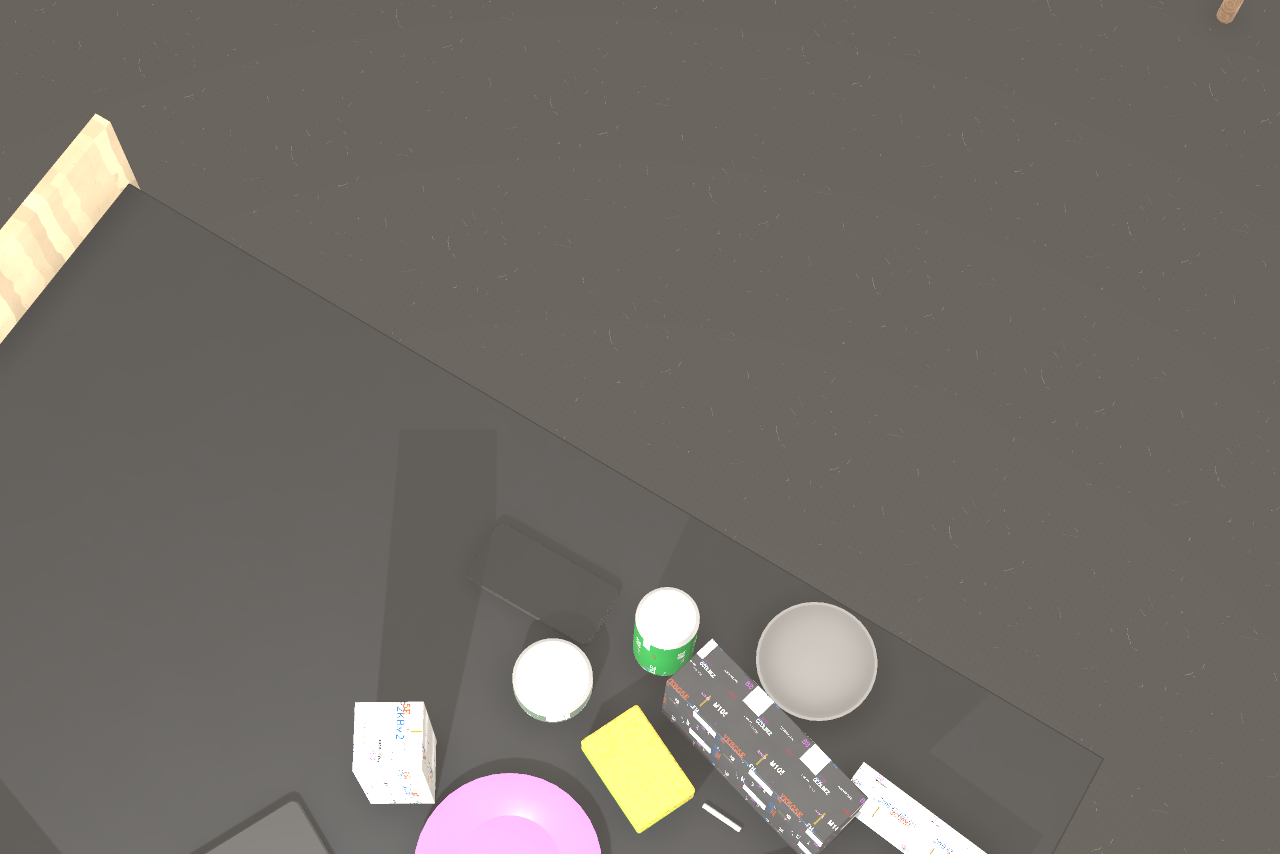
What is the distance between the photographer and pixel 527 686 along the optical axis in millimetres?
2107

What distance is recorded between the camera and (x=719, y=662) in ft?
6.594

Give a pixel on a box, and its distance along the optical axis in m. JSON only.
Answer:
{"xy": [394, 752], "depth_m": 1.931}

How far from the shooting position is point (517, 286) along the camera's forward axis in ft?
10.029

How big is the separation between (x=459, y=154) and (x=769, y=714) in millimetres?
1407

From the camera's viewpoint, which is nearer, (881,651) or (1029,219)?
(881,651)

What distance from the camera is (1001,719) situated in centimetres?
214.4

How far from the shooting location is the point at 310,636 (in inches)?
84.87

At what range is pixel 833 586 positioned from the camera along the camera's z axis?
9.522 feet

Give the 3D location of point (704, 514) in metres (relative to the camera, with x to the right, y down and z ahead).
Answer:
(0.095, 0.128, 2.936)

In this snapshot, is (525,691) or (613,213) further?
(613,213)

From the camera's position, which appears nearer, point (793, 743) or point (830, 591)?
point (793, 743)

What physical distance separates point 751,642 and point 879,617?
29.79 inches

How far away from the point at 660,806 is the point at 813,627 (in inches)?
10.31

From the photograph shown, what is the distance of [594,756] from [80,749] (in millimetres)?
542

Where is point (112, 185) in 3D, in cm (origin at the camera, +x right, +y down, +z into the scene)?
(-60.8, -27.8, 230.8)

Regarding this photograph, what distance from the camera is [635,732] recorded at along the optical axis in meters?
2.089

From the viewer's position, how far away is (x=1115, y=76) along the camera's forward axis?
3215 mm
